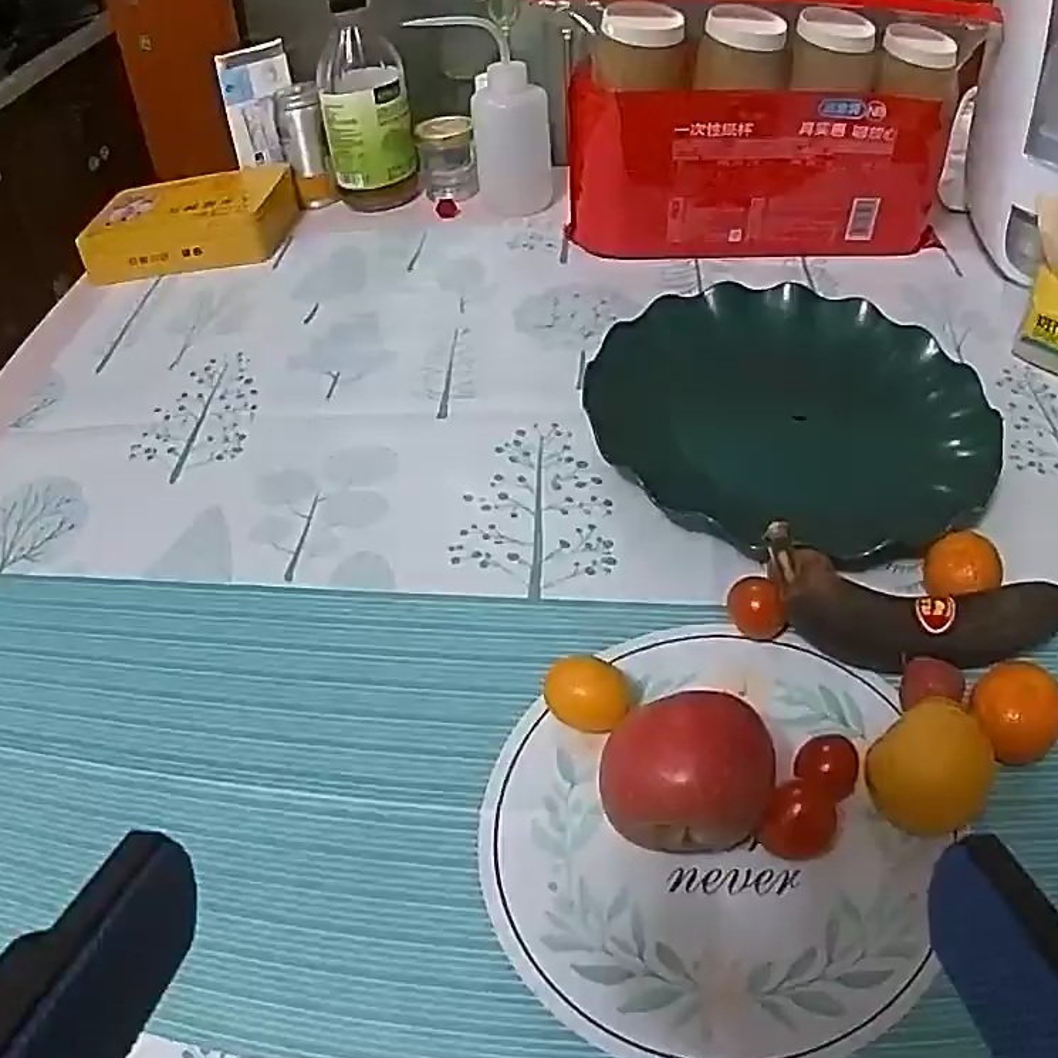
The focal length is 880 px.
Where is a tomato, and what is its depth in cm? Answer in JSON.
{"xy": [805, 821], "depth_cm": 31.1}
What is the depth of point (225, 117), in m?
0.714
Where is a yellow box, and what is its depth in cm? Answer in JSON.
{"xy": [229, 219], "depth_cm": 62.1}
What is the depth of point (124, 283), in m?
0.656
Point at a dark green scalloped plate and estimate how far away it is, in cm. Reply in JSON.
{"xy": [750, 411], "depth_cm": 48.9}
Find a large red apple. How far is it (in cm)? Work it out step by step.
Pixel: (686, 776)
Opposite edges: (600, 771), (776, 771)
Size in the image = 776 - 600 = 176 px
Actual size ~ 6.4 cm
Distance from the camera = focal length * actual size / size in the image = 880 * 6.4 / 176 = 32.0 cm
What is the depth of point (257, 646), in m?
0.408
